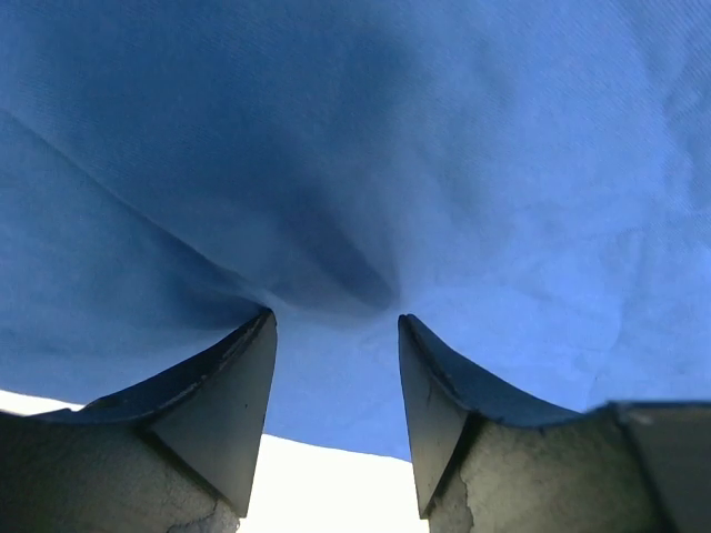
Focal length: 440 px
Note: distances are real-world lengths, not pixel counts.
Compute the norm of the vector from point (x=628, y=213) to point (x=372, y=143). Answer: around 104mm
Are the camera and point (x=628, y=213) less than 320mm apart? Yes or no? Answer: yes
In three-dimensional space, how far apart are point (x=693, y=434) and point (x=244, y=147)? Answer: around 99mm
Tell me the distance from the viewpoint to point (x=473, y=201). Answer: around 136mm
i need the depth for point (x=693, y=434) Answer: around 32mm
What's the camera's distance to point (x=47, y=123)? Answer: around 91mm
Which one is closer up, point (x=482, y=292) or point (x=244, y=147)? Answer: point (x=244, y=147)
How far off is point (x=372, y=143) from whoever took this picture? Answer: around 113mm
